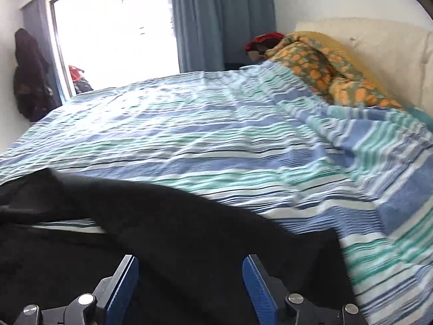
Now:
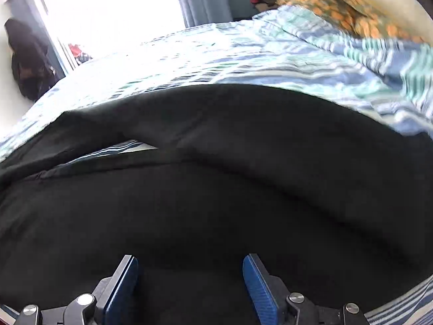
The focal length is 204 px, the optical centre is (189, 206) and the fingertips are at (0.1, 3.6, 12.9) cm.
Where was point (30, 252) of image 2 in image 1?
[22, 287]
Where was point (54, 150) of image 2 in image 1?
[36, 203]
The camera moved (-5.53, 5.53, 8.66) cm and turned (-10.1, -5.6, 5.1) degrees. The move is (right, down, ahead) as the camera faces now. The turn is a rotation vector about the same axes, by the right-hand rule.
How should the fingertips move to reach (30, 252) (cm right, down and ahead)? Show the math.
In image 1: (22, 287)
Lens distortion: too large to triangulate
Depth by eye ~ 14.2 cm
Right of the camera ~ -14.7 cm
Down from the camera ~ 4.3 cm
From the fingertips = (right, down, depth) - fingertips = (-14.7, 4.3, 14.2) - (0.1, 3.6, 12.9) = (-14.8, 0.7, 1.3) cm
Between the fingers? no
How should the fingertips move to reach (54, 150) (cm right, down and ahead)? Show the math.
In image 1: (36, 203)
Lens distortion: too large to triangulate
Depth by eye ~ 24.5 cm
Right of the camera ~ -20.1 cm
Down from the camera ~ -8.3 cm
From the fingertips = (right, down, depth) - fingertips = (-20.1, -8.3, 24.5) - (0.1, 3.6, 12.9) = (-20.2, -11.9, 11.6) cm
Between the fingers? no
